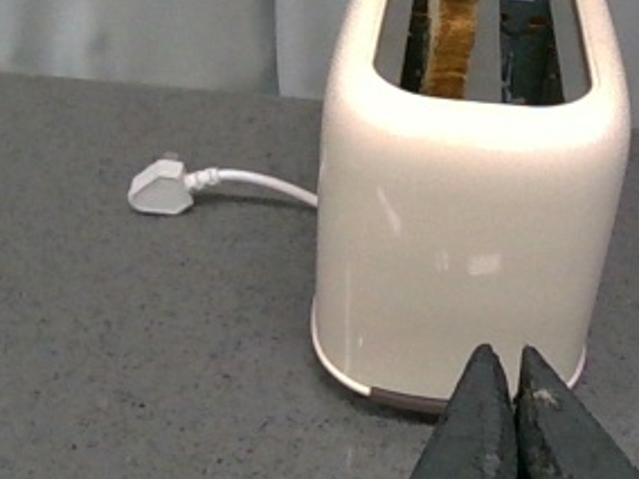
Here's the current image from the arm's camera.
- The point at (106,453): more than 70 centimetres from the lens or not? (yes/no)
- no
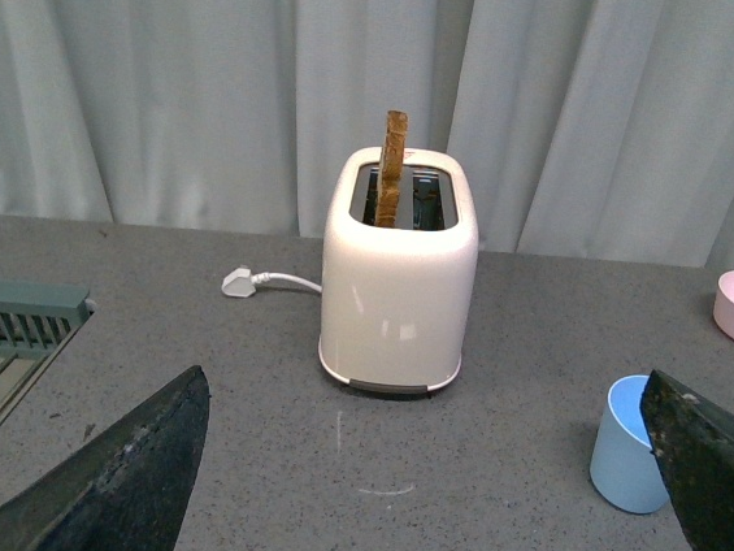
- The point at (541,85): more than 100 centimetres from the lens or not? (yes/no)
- no
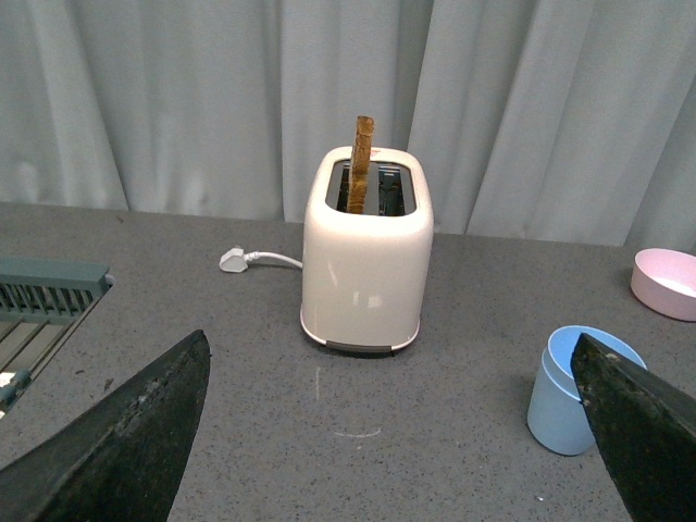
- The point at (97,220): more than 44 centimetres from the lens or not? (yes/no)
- yes
